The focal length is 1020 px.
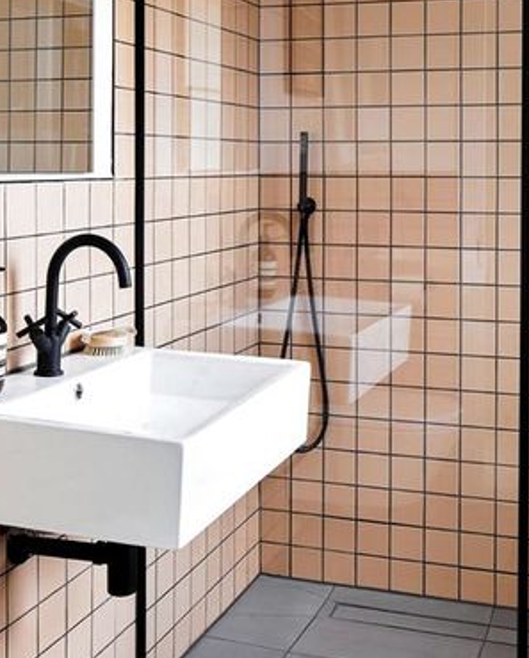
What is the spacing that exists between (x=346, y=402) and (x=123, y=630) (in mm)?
812

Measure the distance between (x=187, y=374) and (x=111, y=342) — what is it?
8.1 inches

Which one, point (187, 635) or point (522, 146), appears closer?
point (522, 146)

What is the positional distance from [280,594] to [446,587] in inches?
17.0

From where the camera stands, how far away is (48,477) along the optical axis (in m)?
1.84

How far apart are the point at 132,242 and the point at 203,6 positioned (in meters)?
0.63

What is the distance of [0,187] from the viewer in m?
2.08

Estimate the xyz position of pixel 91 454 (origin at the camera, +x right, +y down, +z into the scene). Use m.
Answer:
(-0.30, 0.22, 1.81)

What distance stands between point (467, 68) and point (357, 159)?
0.34 metres

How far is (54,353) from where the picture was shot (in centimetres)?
215

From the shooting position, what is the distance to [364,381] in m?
2.53

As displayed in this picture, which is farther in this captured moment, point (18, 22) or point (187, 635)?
point (187, 635)

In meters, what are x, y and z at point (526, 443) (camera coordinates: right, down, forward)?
(0.62, 0.27, 2.41)

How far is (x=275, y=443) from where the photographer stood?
2183 mm

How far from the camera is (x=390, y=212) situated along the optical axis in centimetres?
244

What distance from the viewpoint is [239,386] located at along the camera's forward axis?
2373 millimetres

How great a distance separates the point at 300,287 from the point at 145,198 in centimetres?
46

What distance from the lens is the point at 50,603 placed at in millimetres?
2341

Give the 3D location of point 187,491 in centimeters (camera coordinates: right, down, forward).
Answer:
(-13, 28, 178)

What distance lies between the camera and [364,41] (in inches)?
94.1
